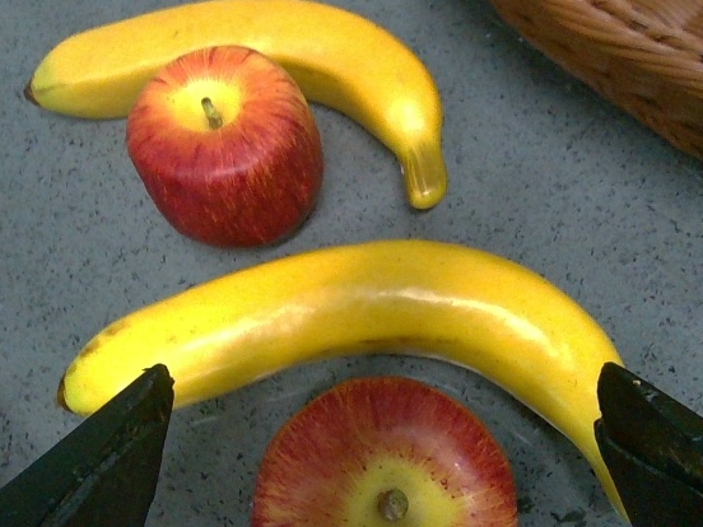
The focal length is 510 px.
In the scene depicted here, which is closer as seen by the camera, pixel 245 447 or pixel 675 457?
pixel 675 457

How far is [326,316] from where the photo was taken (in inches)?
6.28

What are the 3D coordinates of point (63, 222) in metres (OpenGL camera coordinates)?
(-0.126, 0.018, -0.215)

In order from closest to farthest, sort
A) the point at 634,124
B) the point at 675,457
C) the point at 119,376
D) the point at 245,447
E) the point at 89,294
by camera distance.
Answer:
the point at 675,457, the point at 119,376, the point at 245,447, the point at 89,294, the point at 634,124

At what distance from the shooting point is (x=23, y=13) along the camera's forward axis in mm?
273

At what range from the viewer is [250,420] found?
0.594ft

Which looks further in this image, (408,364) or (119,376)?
(408,364)

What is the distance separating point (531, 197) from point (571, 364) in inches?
3.36

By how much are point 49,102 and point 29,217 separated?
0.052 metres

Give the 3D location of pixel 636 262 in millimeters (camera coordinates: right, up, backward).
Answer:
(113, 0, -206)

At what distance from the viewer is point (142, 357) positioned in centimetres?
15.7

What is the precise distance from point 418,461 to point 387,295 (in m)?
0.054

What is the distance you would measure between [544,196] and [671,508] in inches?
6.14

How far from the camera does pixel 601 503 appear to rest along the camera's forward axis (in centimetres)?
17.2

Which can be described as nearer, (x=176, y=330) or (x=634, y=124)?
(x=176, y=330)

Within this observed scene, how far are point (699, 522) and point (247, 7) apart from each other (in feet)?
0.737

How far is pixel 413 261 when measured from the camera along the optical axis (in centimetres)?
16.6

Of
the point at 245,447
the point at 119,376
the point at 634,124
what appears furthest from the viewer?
the point at 634,124

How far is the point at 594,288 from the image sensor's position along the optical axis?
7.95 inches

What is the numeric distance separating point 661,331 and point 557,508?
7.8 centimetres

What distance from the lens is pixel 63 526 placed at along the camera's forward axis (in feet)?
0.206

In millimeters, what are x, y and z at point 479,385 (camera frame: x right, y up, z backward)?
(46, -44, -186)

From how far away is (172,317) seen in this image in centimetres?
16.0
